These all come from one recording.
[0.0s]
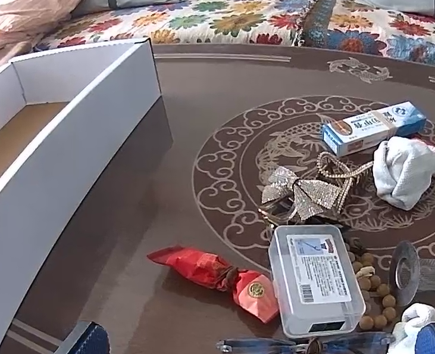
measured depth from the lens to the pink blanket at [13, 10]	117 centimetres
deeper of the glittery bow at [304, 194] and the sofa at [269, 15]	the sofa
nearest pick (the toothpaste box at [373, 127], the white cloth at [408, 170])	the white cloth
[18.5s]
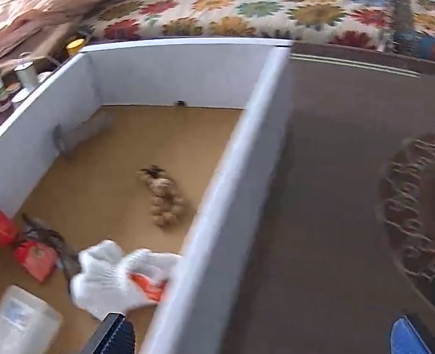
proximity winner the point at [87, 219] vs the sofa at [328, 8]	the point at [87, 219]
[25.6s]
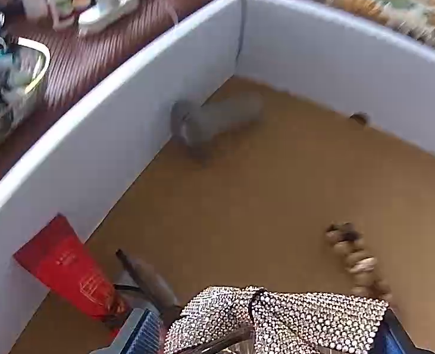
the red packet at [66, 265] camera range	20 centimetres
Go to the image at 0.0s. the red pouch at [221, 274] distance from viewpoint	29 centimetres
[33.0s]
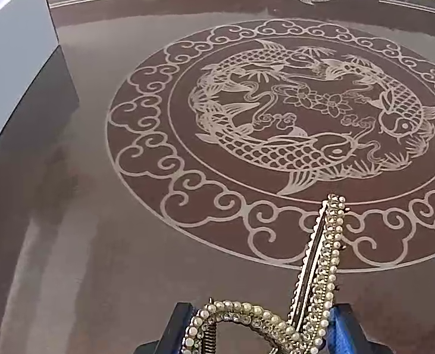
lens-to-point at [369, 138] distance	28 centimetres
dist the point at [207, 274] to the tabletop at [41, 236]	12 centimetres
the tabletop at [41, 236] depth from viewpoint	24 centimetres
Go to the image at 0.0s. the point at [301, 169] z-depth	41 centimetres
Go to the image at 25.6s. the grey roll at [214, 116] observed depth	32 centimetres
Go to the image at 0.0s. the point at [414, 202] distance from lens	33 centimetres
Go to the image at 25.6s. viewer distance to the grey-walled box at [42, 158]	20 centimetres
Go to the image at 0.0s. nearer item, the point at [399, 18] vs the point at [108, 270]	the point at [108, 270]
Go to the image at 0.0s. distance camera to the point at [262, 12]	110 centimetres
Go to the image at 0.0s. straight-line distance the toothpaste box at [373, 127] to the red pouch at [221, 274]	26 centimetres
